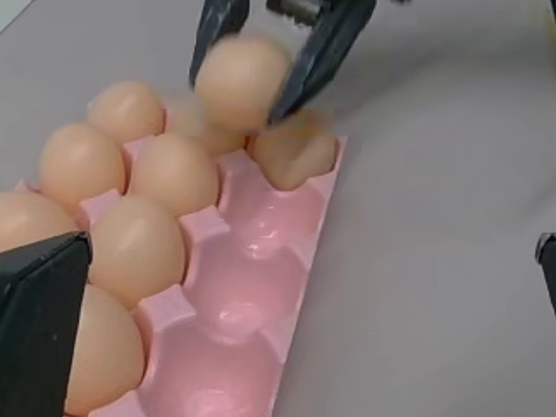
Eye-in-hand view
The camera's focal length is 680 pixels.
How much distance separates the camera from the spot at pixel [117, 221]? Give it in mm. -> It's roughly 259 millimeters from the lens.
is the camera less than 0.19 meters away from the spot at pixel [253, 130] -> no
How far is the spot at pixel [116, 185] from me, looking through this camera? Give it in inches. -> Somewhere near 11.8 inches.
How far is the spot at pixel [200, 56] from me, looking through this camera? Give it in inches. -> The spot at pixel [200, 56] sits about 12.7 inches away.
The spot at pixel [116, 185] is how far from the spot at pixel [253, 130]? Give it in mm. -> Around 67 millimeters, point to point.
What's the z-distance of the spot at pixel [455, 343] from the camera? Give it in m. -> Looks like 0.277 meters.
